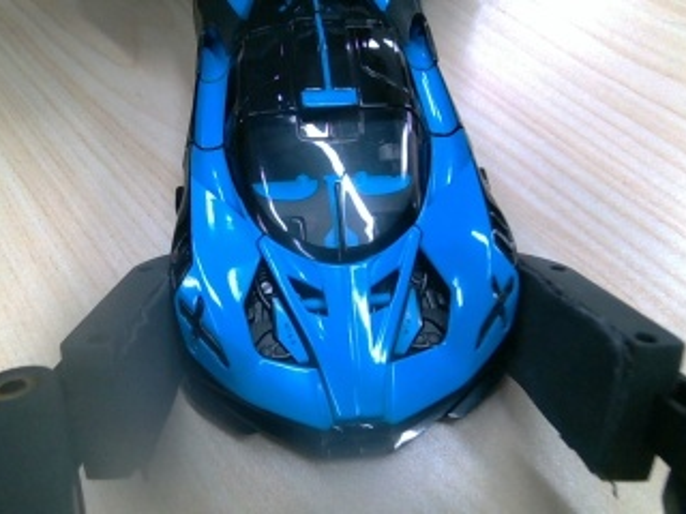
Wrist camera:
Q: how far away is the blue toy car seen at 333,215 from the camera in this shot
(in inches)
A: 3.7 inches
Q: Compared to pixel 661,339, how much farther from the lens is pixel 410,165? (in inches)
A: 1.4 inches
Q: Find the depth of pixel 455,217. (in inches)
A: 3.7 inches
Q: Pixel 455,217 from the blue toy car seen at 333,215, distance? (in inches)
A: 0.9 inches
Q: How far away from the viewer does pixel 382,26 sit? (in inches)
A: 3.9 inches
